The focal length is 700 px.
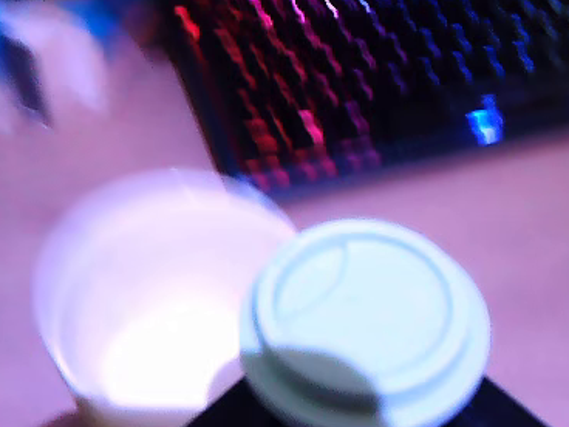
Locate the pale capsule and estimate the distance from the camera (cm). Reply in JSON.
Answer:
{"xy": [367, 348], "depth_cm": 9.8}

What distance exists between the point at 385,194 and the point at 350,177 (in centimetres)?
2.8

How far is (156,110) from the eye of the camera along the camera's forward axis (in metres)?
0.367

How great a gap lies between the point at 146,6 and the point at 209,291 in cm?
18.1

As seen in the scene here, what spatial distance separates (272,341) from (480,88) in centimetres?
27.9

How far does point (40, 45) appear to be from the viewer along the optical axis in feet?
1.051

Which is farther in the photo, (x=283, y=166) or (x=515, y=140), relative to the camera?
(x=515, y=140)

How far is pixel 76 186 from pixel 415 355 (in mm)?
265

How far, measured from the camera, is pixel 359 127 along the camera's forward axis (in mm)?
326

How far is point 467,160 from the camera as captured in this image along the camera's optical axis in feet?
1.210

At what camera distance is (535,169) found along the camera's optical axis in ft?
1.213

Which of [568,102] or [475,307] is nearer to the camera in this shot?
[475,307]

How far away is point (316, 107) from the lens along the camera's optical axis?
1.077 feet

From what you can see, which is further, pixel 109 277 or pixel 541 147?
pixel 541 147

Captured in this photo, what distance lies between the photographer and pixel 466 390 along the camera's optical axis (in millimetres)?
95

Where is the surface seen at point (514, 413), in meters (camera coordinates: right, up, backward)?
(0.033, -0.029, -0.098)

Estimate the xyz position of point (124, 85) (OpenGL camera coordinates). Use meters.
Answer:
(-0.083, 0.067, -0.371)

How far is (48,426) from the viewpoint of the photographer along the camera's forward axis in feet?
0.870
